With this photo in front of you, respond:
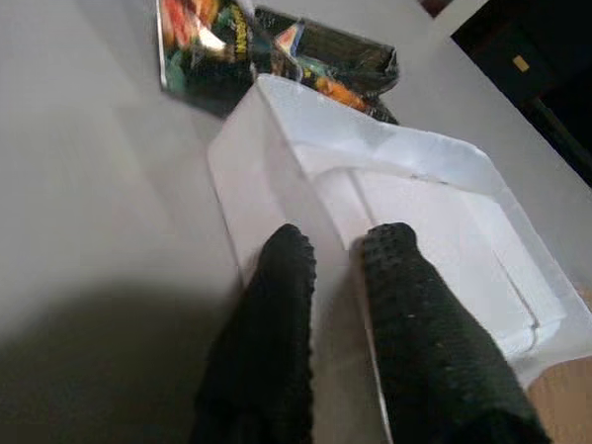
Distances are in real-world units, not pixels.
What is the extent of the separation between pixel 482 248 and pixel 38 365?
0.157 metres

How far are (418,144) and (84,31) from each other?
13.3cm

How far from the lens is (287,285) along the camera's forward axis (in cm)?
7.2

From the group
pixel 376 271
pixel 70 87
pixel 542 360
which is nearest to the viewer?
pixel 376 271

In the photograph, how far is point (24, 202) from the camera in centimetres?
9.0

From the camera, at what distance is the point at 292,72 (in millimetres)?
146

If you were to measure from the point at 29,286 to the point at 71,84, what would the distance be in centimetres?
6.2

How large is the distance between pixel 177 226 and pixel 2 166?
4.1 centimetres

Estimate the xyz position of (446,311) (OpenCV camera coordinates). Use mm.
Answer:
(24, 14, 63)

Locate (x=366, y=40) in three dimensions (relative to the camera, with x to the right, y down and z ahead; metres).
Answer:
(0.032, -0.084, 0.183)

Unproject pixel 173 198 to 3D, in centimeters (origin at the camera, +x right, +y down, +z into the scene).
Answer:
(-3.5, -0.7, 11.3)

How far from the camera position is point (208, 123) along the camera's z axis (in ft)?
0.450

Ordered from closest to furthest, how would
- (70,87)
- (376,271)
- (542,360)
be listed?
1. (376,271)
2. (70,87)
3. (542,360)

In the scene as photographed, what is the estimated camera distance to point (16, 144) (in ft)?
0.314

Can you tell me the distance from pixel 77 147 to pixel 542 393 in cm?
18.4

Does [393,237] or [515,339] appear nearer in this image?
[393,237]

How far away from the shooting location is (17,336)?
77 mm

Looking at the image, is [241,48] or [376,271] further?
[241,48]

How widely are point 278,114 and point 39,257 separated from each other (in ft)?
0.229

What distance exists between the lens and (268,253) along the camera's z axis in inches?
3.41

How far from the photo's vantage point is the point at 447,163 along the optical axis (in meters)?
0.193

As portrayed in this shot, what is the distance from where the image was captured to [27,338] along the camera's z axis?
7.8 centimetres
